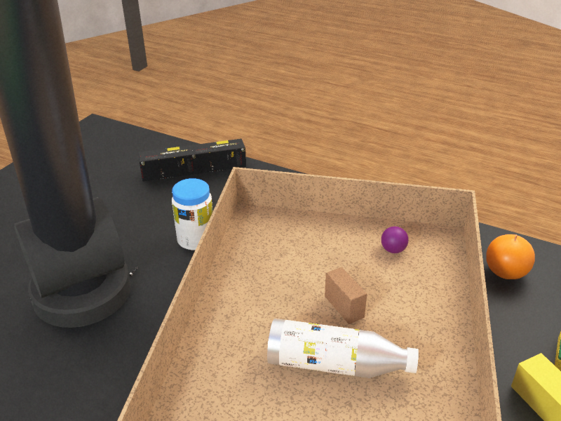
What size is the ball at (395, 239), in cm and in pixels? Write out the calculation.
Actual span ≈ 4.2 cm
Edges: (381, 239), (408, 239)
Span in pixels = 408 - 381 = 27 px
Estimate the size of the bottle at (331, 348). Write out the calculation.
Actual span ≈ 18.5 cm
Edges: (268, 340), (417, 361)
Span in pixels = sqrt((417 - 268)^2 + (361 - 340)^2) = 150 px
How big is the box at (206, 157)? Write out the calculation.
Actual span ≈ 19.5 cm
Edges: (140, 166), (244, 152)
Span in pixels = sqrt((244 - 140)^2 + (166 - 152)^2) = 105 px
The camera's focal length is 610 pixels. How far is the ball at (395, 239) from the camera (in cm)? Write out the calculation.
Distance from the camera = focal length * actual span / span in pixels = 610 * 4.2 / 27 = 94.9 cm
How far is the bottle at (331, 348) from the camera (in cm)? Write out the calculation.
Distance from the camera = focal length * actual span / span in pixels = 610 * 18.5 / 150 = 75.2 cm
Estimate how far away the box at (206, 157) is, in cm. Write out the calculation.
Distance from the camera = focal length * actual span / span in pixels = 610 * 19.5 / 105 = 113.3 cm
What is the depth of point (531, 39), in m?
3.870
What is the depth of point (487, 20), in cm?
414.5
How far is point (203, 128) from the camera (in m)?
2.981
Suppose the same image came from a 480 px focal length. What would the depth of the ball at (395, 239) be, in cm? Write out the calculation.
Distance from the camera = focal length * actual span / span in pixels = 480 * 4.2 / 27 = 74.7 cm
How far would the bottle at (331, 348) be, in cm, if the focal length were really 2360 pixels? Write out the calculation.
Distance from the camera = focal length * actual span / span in pixels = 2360 * 18.5 / 150 = 291.1 cm
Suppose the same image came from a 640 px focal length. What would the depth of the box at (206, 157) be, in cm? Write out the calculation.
Distance from the camera = focal length * actual span / span in pixels = 640 * 19.5 / 105 = 118.9 cm
